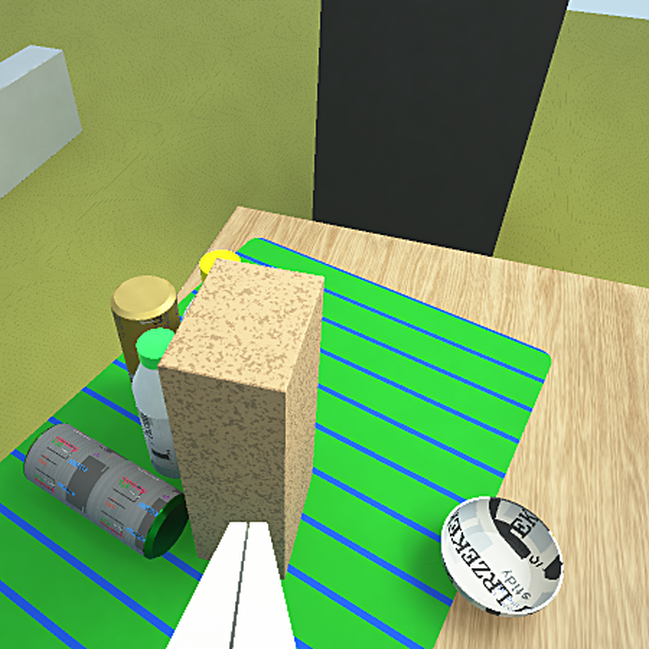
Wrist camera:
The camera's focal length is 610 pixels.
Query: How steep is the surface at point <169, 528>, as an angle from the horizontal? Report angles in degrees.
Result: 90 deg
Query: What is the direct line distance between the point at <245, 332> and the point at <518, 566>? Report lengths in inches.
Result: 12 inches
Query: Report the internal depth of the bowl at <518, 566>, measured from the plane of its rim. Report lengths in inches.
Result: 1 inch
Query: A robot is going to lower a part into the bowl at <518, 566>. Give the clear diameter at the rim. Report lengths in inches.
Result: 3 inches
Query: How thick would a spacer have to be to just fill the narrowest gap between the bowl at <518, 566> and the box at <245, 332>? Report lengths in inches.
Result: 4 inches
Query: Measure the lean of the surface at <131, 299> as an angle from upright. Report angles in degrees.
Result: 90 deg
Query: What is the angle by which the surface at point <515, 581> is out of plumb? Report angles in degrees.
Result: 90 deg
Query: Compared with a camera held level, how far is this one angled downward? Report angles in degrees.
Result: 45 deg
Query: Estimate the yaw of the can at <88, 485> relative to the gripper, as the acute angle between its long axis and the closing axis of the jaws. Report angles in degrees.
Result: 32 deg
